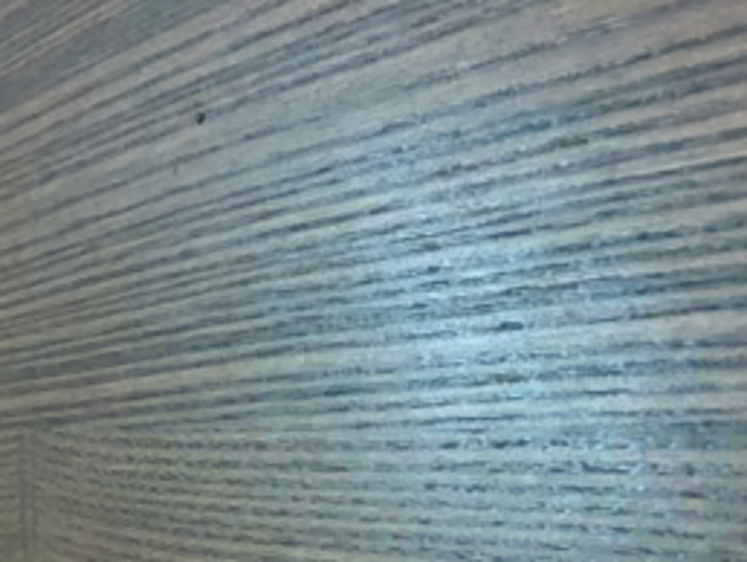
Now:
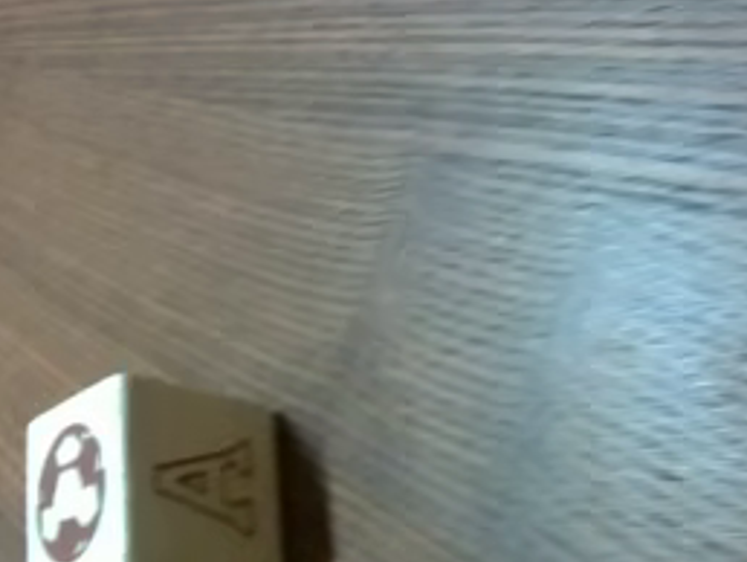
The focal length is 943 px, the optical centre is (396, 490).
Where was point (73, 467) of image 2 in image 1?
out of view
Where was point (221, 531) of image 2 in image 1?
out of view
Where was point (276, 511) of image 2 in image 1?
out of view
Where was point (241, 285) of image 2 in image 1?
out of view
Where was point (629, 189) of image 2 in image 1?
[30, 419]
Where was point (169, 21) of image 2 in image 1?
out of view
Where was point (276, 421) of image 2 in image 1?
out of view
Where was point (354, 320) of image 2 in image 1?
out of view
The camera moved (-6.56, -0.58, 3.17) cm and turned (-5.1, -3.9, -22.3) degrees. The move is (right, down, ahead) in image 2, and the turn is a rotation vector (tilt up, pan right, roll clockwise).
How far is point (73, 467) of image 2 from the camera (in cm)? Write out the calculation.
Match in image 1: out of view, so can't triangulate
Estimated depth: about 14.1 cm
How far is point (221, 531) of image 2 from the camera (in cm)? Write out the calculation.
Match in image 1: out of view, so can't triangulate
Estimated depth: about 14.1 cm
